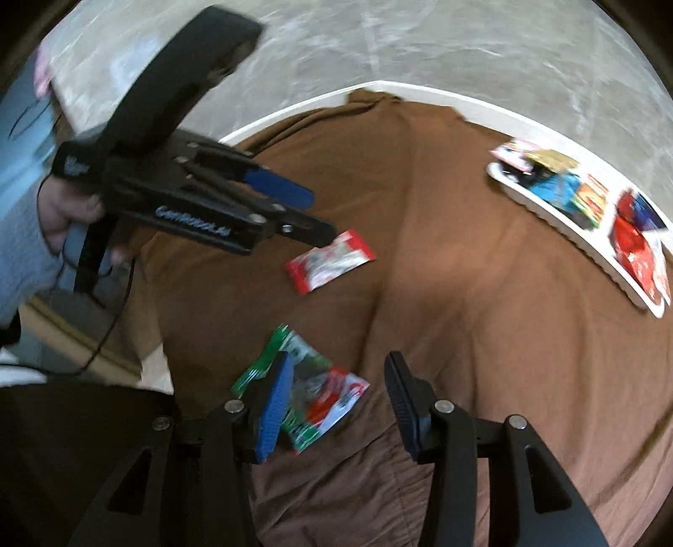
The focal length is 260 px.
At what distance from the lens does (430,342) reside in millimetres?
193

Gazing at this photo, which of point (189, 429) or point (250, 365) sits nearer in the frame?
point (189, 429)

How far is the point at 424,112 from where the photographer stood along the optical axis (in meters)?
0.423

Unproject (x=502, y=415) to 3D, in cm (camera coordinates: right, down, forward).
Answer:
(12.4, 9.5, 14.7)

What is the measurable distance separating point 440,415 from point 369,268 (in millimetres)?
183

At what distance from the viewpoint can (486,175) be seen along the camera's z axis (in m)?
0.296

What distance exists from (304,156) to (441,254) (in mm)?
295

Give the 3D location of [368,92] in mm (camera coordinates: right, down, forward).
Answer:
(70, -446, 461)

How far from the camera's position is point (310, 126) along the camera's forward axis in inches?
18.33

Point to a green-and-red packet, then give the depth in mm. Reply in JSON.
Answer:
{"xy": [305, 394], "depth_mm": 175}

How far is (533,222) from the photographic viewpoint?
238mm

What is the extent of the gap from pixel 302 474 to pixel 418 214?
277 mm

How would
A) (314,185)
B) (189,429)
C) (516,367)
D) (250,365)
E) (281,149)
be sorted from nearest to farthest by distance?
(189,429) < (516,367) < (250,365) < (314,185) < (281,149)

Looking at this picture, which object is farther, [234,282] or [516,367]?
[234,282]

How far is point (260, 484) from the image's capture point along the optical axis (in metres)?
0.152

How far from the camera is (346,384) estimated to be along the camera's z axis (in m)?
0.171

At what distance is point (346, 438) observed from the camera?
16.4cm

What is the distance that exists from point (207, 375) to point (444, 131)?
51.2 cm
